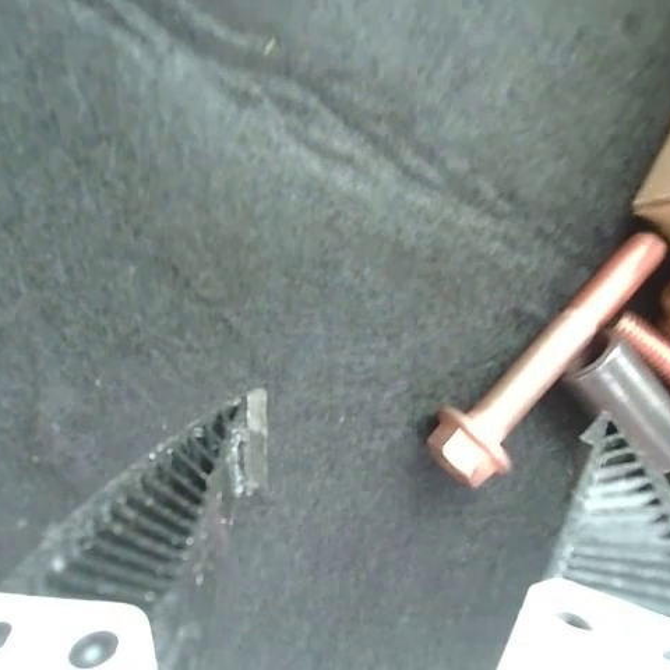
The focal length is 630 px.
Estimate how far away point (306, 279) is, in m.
0.14
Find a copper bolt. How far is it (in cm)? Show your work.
Pixel: (552, 358)
Opposite edges: (450, 472), (603, 265)
Apparent size = sqrt((603 - 450)^2 + (472 - 265)^2) = 257 px
Physical size: about 6.0 cm
Depth = focal length * physical size / apparent size = 630 * 6.0 / 257 = 14.7 cm
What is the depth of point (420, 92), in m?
0.14
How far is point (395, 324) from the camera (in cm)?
14.3
